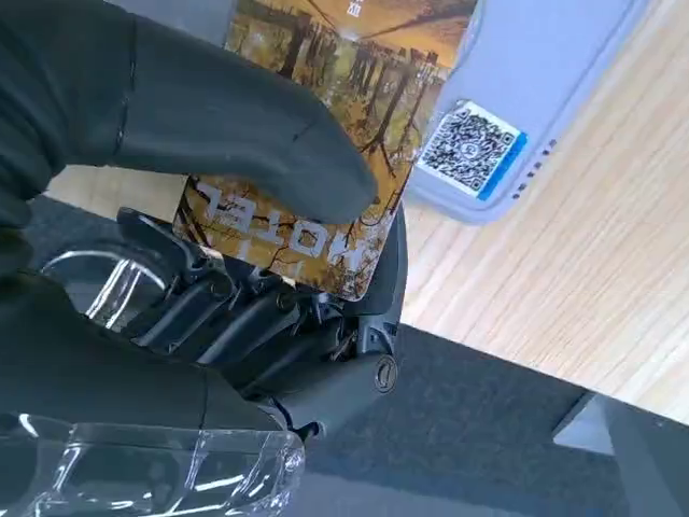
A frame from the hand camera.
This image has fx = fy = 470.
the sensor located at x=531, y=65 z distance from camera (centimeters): 13.0
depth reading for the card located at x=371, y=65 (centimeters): 11.9
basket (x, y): no basket in this image
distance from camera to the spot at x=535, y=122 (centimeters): 13.7
